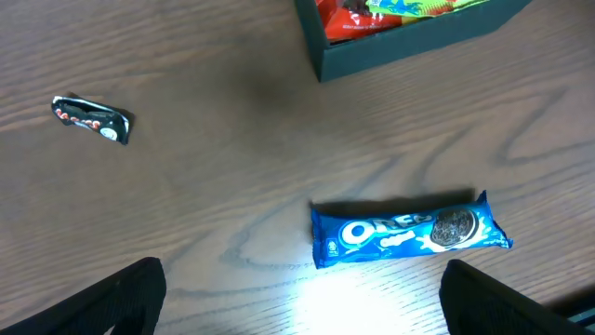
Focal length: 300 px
Depth to the Oreo pack, please. Give it in meters. Number only.
0.273
Sideways distance, fingertips to the Oreo pack, in meters? Number only. Positive means right.
+0.099
